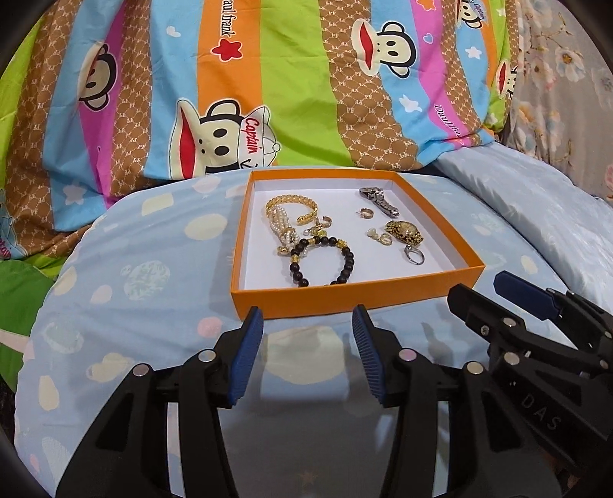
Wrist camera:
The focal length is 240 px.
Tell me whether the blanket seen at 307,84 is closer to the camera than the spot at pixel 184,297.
No.
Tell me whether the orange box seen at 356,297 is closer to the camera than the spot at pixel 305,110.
Yes.
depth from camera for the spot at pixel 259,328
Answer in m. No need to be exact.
0.11
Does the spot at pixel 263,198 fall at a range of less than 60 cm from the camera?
Yes.
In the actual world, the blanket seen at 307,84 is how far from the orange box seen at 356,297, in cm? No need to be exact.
44
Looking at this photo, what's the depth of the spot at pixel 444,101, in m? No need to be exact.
0.50
